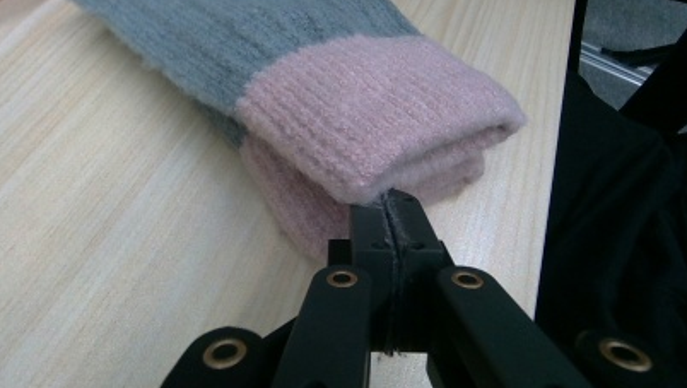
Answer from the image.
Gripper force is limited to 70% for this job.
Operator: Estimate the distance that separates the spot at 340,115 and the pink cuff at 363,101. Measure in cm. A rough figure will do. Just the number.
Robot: 1
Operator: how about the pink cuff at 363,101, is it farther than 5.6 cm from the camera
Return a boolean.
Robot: True
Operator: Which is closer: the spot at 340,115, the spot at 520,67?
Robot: spot at 340,115
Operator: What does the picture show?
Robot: A black gripper is at the pink edge of a folded grey-blue and pink knitted item on a light wood-grain table.
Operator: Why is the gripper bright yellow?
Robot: It isn't yellow; it's black.
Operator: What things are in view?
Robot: Knitted item, black gripper, wood-grain table, dark fabric
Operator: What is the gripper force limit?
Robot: 70%
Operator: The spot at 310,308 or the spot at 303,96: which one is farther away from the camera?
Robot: spot at 303,96
